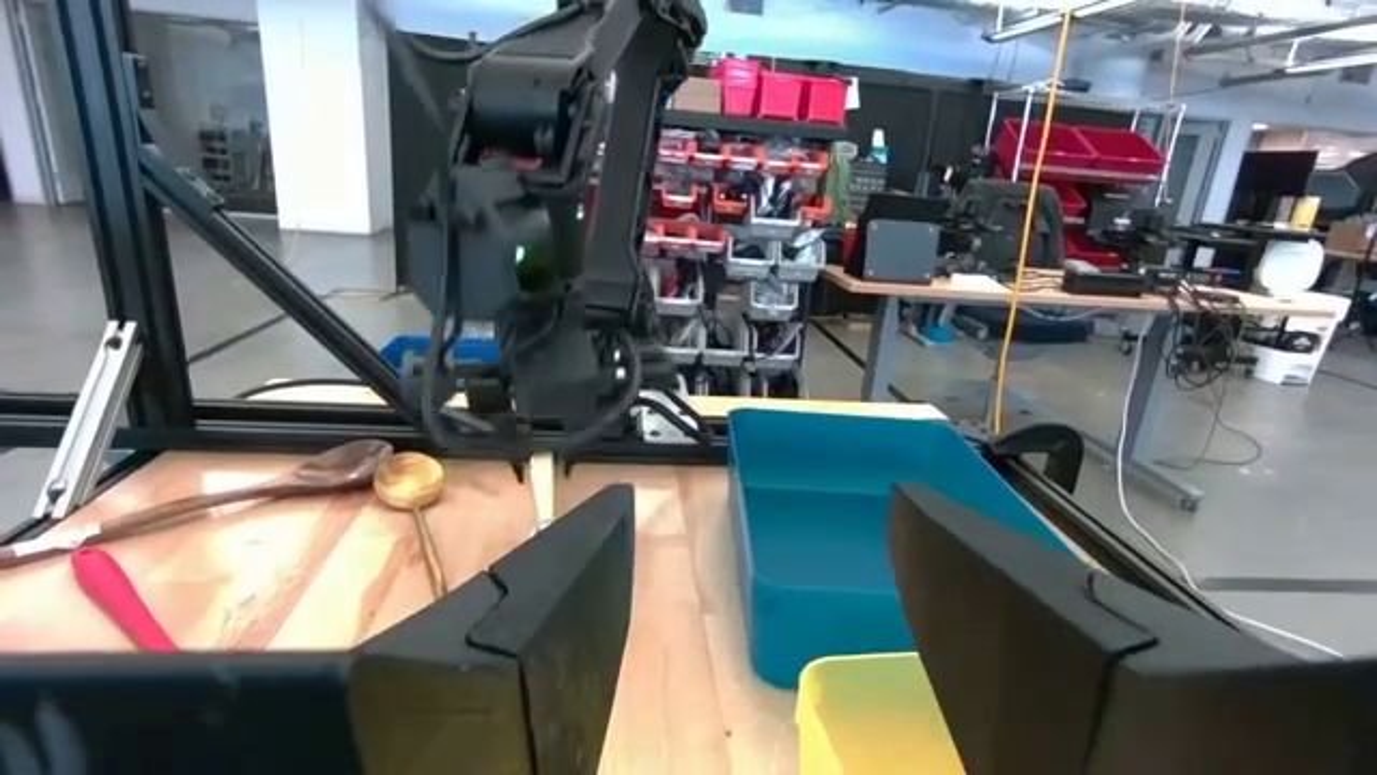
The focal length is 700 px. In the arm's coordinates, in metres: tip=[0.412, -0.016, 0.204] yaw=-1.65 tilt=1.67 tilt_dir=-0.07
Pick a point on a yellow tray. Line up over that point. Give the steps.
Yellow tray: pixel (872, 728)
Where the gripper would land: below the picture
Error right in the picture ~ 0.076 m
Error up in the picture ~ 0.149 m
Picture right, in the arm's axes = (cos(yaw), sin(yaw)) = (cos(-1.65), sin(-1.65)) = (-0.079, -0.997)
Picture up, in the arm's axes = (-sin(yaw), cos(yaw)) = (0.997, -0.079)
Move = error right * picture right + error up * picture up = 0.076 * (-0.079, -0.997) + 0.149 * (0.997, -0.079) = (0.143, -0.088) m
New position = tip + move = (0.412, -0.016) + (0.143, -0.088) = (0.555, -0.104) m
Distance to move = sqrt(0.143**2 + (-0.088)**2) = 0.168 m
Lined up already (within 0.02 m)? 0.168 >= 0.02, so no
